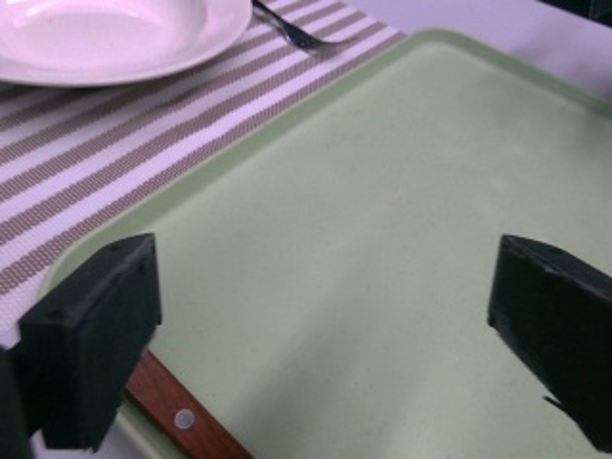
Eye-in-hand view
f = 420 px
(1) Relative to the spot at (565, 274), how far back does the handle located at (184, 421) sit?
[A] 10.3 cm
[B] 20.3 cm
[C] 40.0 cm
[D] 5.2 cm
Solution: D
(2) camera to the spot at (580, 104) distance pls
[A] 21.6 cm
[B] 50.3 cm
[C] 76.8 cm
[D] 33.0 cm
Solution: D
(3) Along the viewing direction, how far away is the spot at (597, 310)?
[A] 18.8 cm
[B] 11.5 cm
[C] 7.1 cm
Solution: C
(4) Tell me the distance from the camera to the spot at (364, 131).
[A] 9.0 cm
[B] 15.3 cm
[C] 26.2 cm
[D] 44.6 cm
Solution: C
